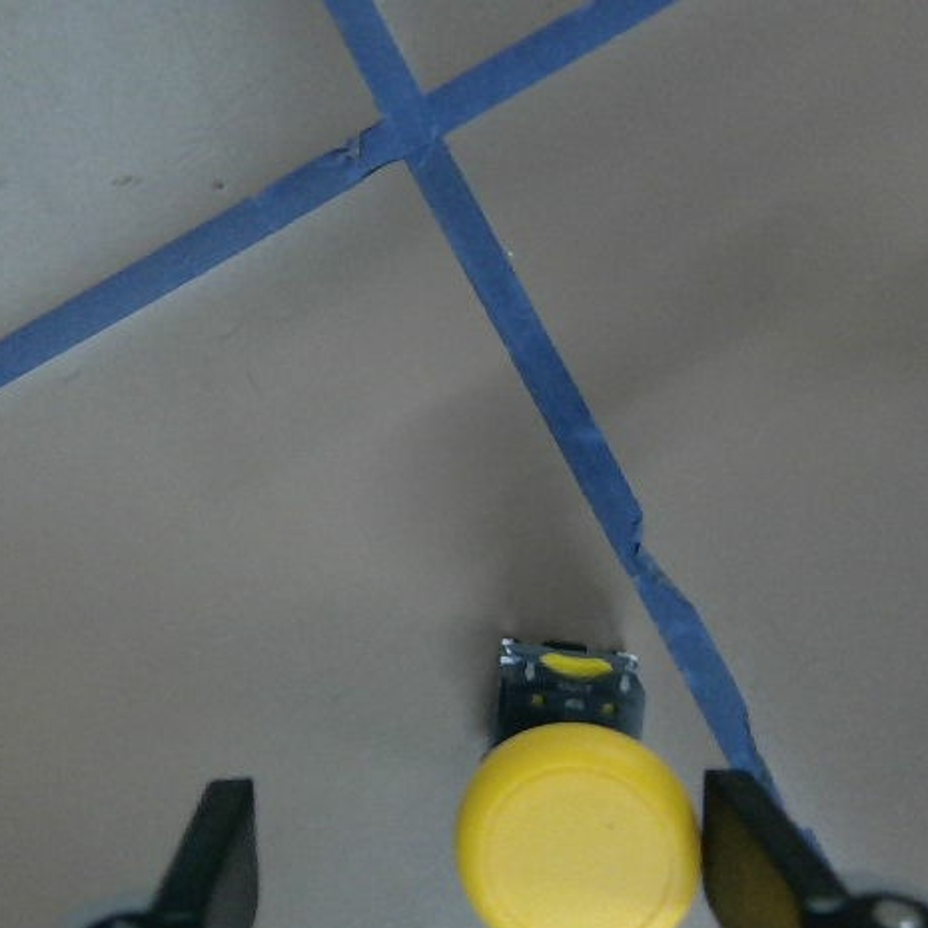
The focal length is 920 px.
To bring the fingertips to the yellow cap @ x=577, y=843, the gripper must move 1.7 cm to the right, 0.3 cm down and 0.2 cm back.
